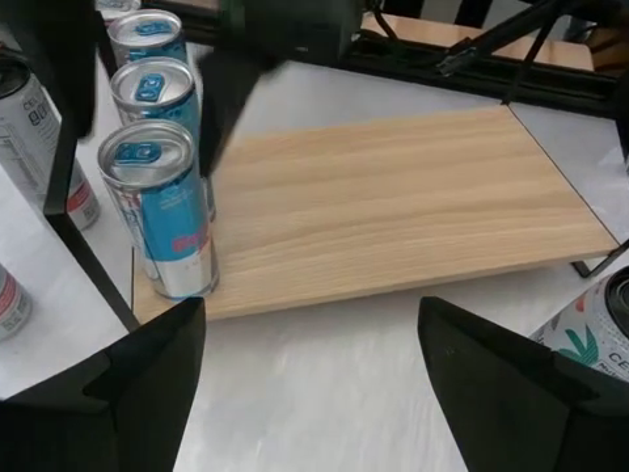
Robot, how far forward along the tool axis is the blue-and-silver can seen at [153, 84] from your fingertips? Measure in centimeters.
Looks like 18.5 centimeters.
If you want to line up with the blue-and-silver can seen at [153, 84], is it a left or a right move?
The blue-and-silver can seen at [153, 84]? left.
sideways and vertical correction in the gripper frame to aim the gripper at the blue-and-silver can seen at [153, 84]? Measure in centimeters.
Move the gripper 8.3 centimeters to the left and 5.6 centimeters up.
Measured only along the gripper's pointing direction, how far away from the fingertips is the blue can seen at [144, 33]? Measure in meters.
0.231 meters or so.
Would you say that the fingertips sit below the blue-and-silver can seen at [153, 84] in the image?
Yes.
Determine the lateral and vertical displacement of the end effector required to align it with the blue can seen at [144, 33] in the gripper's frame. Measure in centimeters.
To line the gripper up with the blue can seen at [144, 33] in its own frame, it should move 9.9 centimeters to the left and 9.1 centimeters up.
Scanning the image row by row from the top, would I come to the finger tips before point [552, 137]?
No.
